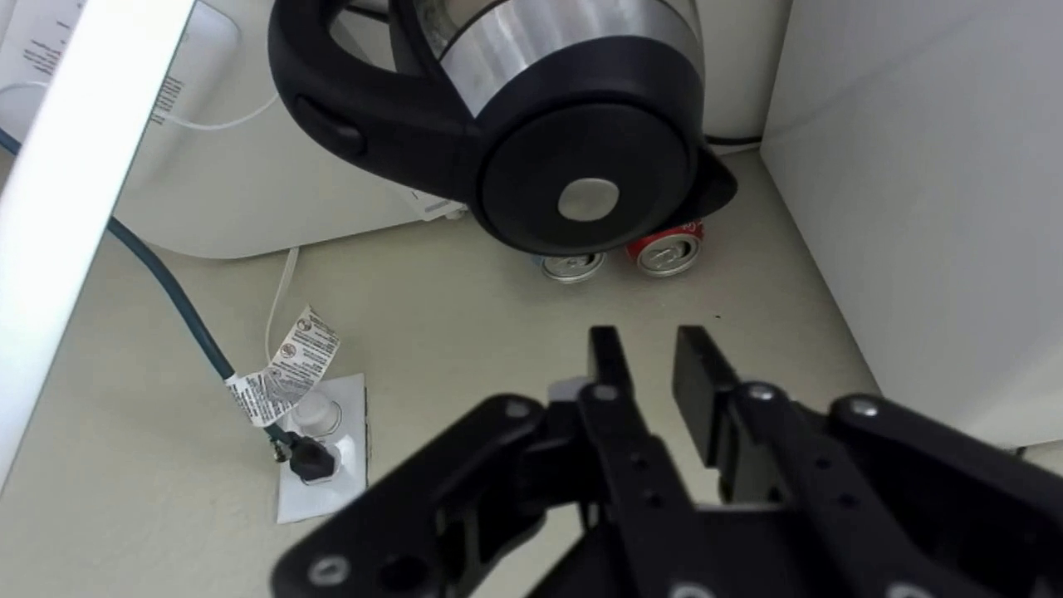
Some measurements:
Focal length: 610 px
[request] I'm curious how wide the silver button is.
A: 0.026m
B: 0.042m
[reply] A
